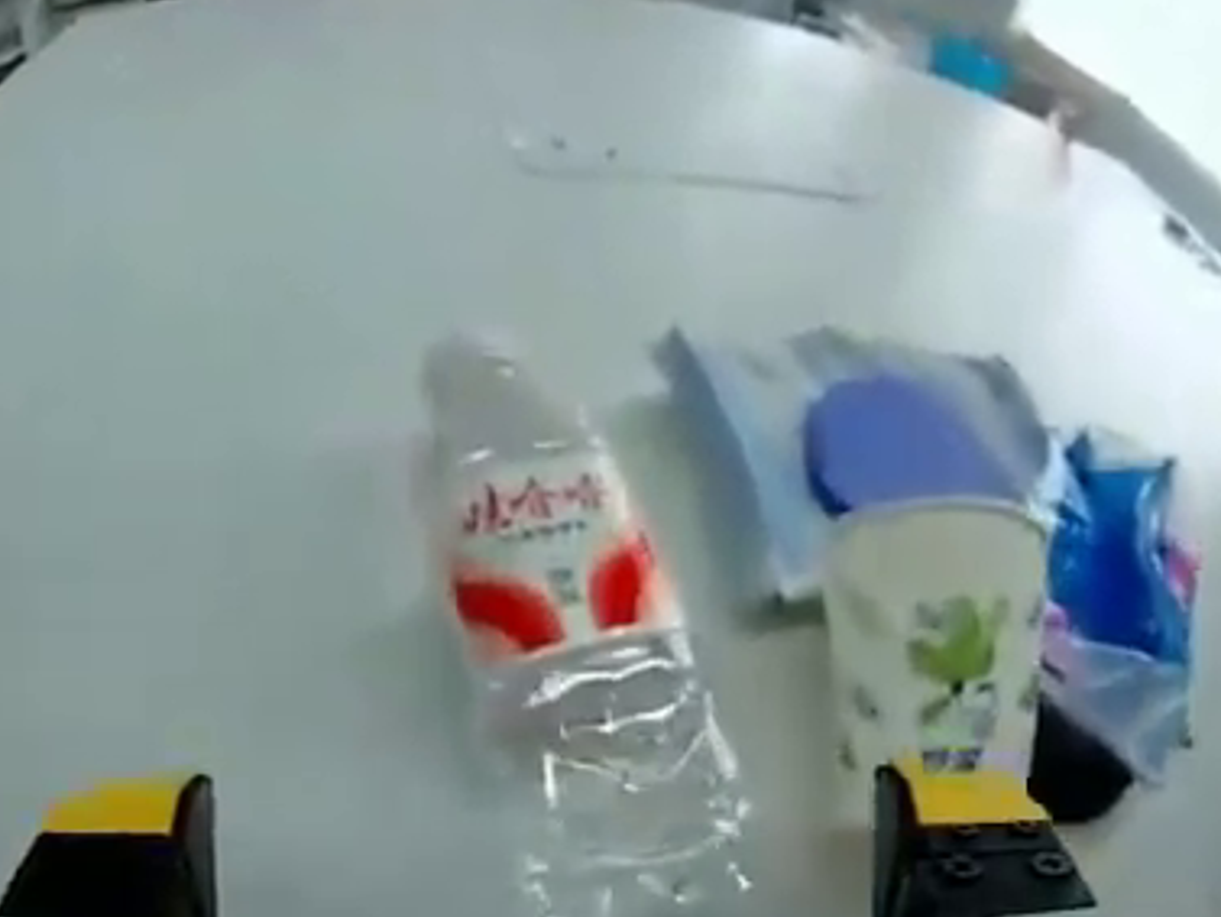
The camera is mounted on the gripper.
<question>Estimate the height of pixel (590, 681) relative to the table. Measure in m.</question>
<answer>around 0.054 m</answer>
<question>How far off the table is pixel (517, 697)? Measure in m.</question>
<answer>around 0.050 m</answer>
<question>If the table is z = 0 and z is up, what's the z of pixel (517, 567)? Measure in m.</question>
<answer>around 0.056 m</answer>
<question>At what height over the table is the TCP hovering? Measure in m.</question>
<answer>around 0.051 m</answer>
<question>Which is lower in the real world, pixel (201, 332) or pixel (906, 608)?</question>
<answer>pixel (201, 332)</answer>
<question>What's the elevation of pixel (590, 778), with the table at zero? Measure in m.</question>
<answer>around 0.046 m</answer>
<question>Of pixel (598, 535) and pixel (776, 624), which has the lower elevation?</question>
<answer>pixel (776, 624)</answer>
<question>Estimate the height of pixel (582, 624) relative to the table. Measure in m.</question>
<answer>around 0.057 m</answer>
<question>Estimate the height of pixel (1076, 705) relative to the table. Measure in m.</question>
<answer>around 0.039 m</answer>
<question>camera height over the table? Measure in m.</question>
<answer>around 0.179 m</answer>
